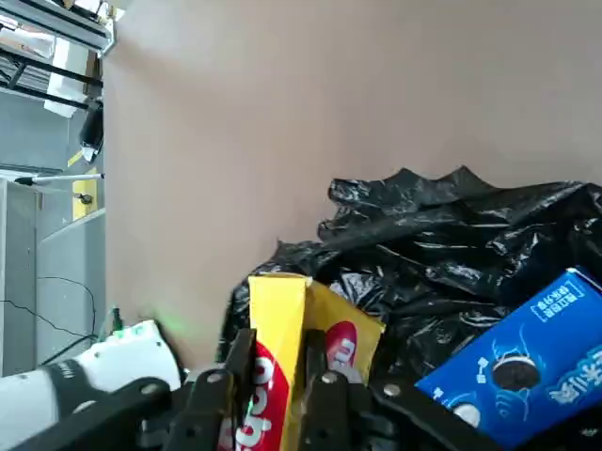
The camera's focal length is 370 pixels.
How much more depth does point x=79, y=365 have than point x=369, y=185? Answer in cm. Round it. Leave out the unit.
12
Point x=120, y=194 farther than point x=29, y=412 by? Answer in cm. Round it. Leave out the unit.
27
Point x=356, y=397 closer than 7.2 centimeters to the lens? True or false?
false
